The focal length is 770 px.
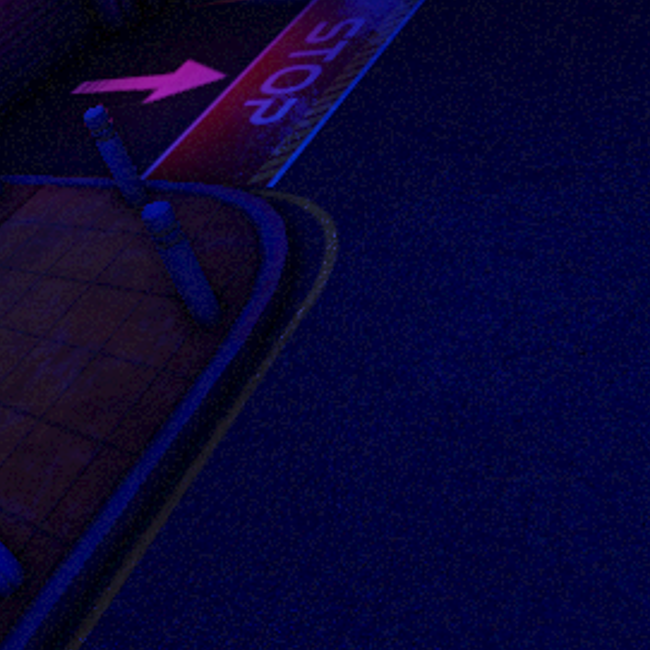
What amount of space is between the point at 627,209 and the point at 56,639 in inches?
183

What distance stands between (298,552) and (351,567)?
1.02 ft

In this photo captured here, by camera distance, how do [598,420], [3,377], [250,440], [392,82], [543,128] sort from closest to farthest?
[598,420] < [250,440] < [3,377] < [543,128] < [392,82]

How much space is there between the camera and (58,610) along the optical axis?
14.3 ft

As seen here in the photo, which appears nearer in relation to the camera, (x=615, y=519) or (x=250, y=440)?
(x=615, y=519)

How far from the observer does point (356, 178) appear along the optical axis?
7.02 metres

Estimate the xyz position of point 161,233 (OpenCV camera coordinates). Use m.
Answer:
(-1.14, -0.64, 5.15)

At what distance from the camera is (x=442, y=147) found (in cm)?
700

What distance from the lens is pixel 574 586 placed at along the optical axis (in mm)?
4020

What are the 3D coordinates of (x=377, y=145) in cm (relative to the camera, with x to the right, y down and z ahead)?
(44, -172, 733)

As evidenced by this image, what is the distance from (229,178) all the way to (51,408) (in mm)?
3190

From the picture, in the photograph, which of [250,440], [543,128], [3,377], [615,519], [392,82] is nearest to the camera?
[615,519]

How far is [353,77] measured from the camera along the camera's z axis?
334 inches

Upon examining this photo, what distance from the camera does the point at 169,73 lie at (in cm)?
1031

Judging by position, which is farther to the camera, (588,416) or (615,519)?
(588,416)

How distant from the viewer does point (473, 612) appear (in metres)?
4.03

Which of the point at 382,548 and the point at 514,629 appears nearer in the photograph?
the point at 514,629

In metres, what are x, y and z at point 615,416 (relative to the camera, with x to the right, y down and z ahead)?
(1.50, 0.46, 4.63)

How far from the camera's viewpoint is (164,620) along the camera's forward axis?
435 cm

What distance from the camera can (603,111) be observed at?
6.72 metres

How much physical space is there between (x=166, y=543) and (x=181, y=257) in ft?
6.20

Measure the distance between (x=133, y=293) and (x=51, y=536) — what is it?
2286 millimetres

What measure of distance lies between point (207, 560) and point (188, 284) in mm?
1895
